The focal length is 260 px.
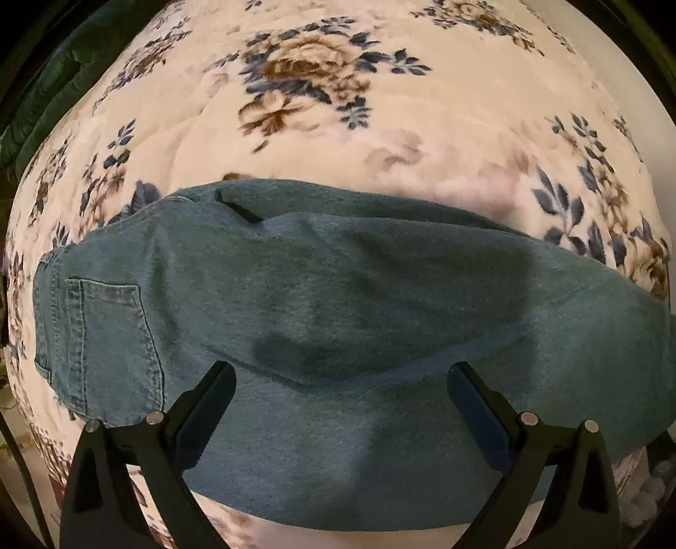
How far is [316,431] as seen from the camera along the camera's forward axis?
0.144 metres

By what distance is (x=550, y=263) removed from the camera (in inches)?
5.57

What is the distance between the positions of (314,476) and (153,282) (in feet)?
0.587

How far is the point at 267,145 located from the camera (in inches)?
7.02

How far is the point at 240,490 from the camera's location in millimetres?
144

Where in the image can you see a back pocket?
(110,342)

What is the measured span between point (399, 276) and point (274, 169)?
4.70 inches

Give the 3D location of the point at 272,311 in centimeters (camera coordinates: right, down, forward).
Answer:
(-4.0, 1.5, 14.9)

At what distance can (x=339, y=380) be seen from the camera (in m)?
0.146

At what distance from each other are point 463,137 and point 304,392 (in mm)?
222

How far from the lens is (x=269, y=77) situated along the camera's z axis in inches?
7.40

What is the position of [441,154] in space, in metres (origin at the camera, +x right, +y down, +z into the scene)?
(0.077, -0.099, 0.168)

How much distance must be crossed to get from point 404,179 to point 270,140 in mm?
109

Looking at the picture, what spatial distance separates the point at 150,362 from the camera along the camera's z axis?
155 millimetres

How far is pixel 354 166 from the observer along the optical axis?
6.70 inches
